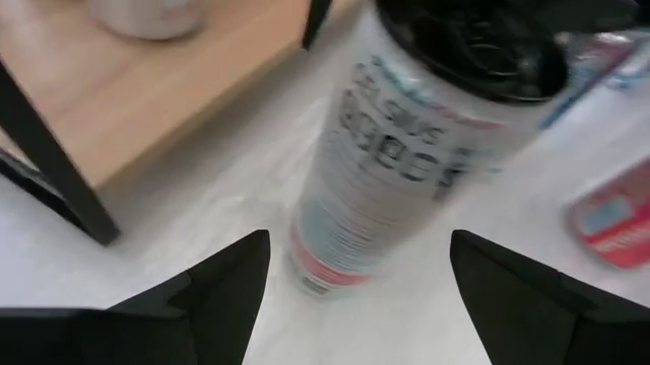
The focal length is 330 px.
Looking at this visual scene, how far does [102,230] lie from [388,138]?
0.154m

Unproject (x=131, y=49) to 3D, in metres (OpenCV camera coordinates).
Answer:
(-0.122, -0.085, 0.201)

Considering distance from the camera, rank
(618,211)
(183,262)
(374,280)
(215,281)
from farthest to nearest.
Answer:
(618,211) → (374,280) → (183,262) → (215,281)

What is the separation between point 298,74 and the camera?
29.7 centimetres

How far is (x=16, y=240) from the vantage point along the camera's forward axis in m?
0.170

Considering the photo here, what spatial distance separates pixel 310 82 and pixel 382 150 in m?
0.225

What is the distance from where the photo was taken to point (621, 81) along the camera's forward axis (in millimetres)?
425

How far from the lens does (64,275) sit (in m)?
0.166

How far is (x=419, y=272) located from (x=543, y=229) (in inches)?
4.94

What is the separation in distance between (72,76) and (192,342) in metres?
0.189

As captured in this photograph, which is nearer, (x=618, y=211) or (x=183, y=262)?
(x=183, y=262)

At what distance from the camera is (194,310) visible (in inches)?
2.38

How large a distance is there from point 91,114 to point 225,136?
3.38 inches

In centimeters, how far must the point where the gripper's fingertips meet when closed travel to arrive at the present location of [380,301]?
10.4

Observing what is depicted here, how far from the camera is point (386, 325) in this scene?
191mm

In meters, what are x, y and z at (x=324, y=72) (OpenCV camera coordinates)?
(-0.003, -0.106, 0.307)

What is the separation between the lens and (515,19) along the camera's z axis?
0.081 metres

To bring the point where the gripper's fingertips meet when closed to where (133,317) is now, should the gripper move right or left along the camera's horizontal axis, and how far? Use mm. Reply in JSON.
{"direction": "left", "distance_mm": 37}

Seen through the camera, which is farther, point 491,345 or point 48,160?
point 48,160

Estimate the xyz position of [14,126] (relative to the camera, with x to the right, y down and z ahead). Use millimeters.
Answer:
(-97, -19, 100)

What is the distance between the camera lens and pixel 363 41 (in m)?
0.080

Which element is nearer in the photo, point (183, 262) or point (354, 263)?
point (354, 263)

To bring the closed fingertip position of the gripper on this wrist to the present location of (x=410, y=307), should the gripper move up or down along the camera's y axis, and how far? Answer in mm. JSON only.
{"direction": "down", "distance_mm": 55}

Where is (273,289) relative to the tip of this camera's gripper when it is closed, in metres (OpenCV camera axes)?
(-0.041, 0.040, 0.078)

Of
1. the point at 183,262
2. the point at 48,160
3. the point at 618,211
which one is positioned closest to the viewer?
the point at 48,160

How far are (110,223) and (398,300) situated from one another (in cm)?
16.6

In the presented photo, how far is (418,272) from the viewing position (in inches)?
8.48
